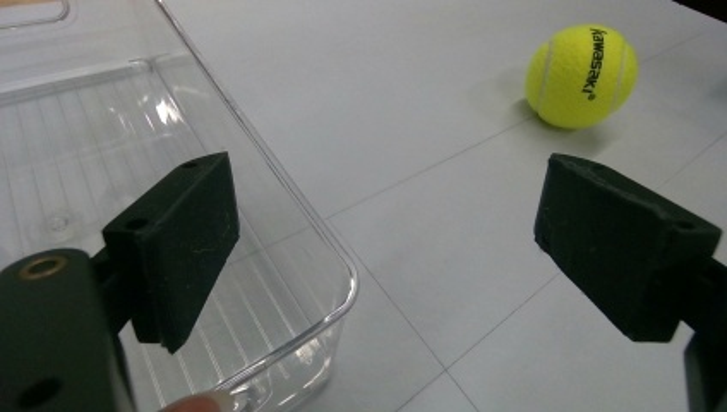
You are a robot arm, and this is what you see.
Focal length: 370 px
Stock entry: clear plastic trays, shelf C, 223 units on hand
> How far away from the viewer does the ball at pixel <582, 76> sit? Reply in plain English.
Close to 9.0 in.
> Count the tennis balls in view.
One
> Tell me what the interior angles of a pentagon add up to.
The interior angles of a pentagon add up to 540 degrees.
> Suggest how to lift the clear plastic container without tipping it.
Hold opposite sides and keep it level
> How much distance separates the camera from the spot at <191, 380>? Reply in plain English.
5.4 in from the camera.
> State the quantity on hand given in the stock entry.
The stock entry lists 223 units on hand.
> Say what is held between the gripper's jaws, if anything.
Nothing
